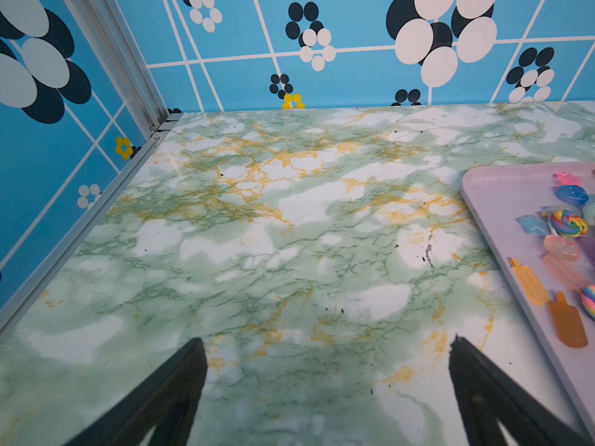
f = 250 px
**Question:** distance from point (x=255, y=130) to point (x=563, y=212)? Answer in cm. Digits only.
**Answer:** 35.7

**Question:** distance from point (x=372, y=131) to point (x=571, y=187)? Answer in cm. Digits only.
**Answer:** 22.0

**Question:** distance from point (x=41, y=78) to point (x=39, y=278)? Answer in cm. Digits only.
**Answer:** 19.5

**Question:** What is the depth value of point (x=313, y=81)? Answer in cm. Digits only.
**Answer:** 39.7

**Question:** How much larger is the depth of point (x=255, y=130) than that of point (x=571, y=187)? Answer in cm. Digits only.
**Answer:** 13.6

**Question:** Which is nearer in depth, point (x=563, y=212) or point (x=41, y=78)?
**Answer:** point (x=563, y=212)

**Question:** Depth to point (x=39, y=278), please. Answer in cm. Digits only.
**Answer:** 27.2

